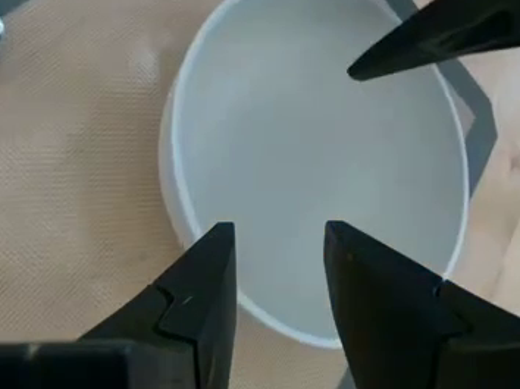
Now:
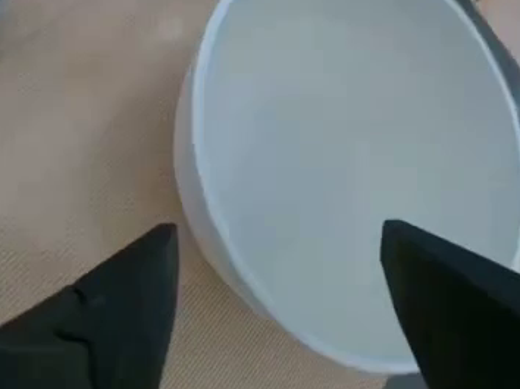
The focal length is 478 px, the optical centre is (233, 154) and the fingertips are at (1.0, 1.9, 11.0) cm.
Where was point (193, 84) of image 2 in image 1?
[174, 104]
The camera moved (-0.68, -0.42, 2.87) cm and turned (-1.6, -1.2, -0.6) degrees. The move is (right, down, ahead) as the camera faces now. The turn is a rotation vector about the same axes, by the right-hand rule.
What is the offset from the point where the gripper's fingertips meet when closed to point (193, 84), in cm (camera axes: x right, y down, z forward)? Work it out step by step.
Match in image 1: (174, 104)
Lens distortion: small
Corrected for the turn = (174, 104) rotated by (1.6, 1.2, 0.6) degrees = (185, 90)
Parallax in x = 185 − 193 = -8 px, too small to triangulate
Depth by eye ≈ 13.4 cm
Right of the camera = (x − centre x) × depth / focal length = (193 − 233) × 13.4 / 478 = -1.1 cm
Down from the camera = (y − centre y) × depth / focal length = (84 − 154) × 13.4 / 478 = -2.0 cm
From the fingertips = (right, down, depth) − fingertips = (-1.1, -2.0, 13.4) − (1.0, 1.9, 11.0) = (-2.1, -3.9, 2.4) cm
Would closing now pinch that exact spot? no
